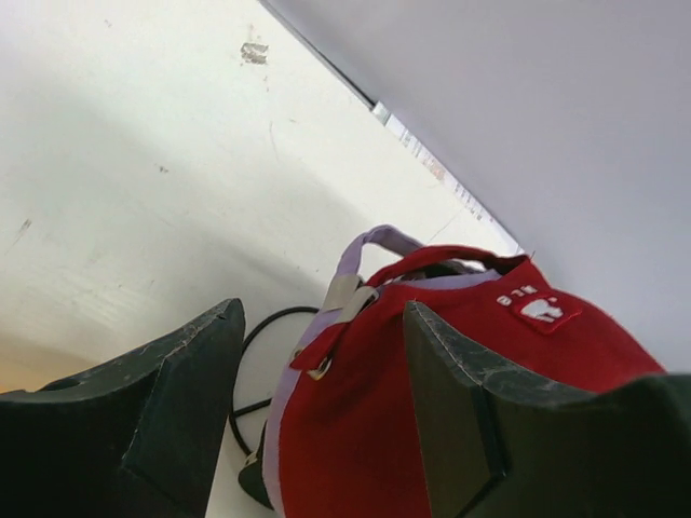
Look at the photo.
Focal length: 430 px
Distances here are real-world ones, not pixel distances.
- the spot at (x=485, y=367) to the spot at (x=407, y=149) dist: 45.8 centimetres
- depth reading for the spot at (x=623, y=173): 45.3 centimetres
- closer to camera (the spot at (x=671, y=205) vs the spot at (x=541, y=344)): The spot at (x=541, y=344)
